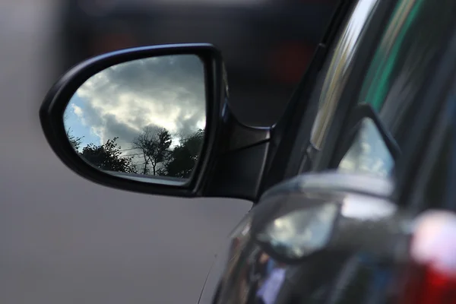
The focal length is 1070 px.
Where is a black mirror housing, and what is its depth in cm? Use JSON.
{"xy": [217, 150], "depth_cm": 119.6}
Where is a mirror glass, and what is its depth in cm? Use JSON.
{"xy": [141, 118], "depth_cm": 122.0}
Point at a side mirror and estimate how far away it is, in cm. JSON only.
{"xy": [149, 121], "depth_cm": 121.2}
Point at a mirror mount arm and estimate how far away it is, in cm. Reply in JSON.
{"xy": [238, 159], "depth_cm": 120.9}
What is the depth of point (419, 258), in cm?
77.2
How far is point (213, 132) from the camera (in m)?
1.195
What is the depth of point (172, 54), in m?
1.237
